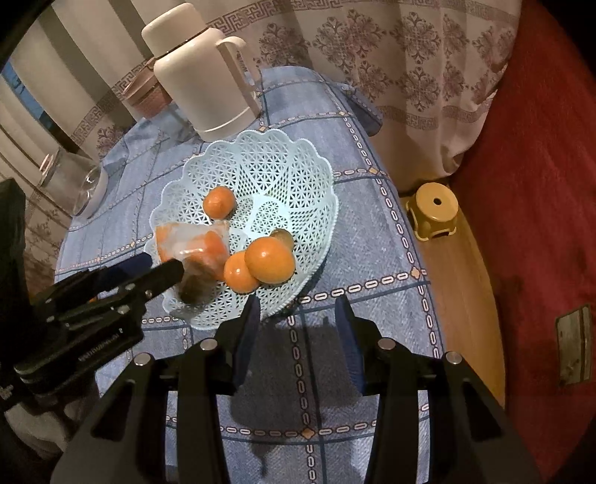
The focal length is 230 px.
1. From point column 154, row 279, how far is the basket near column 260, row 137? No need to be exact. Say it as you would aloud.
eight inches
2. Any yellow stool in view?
yes
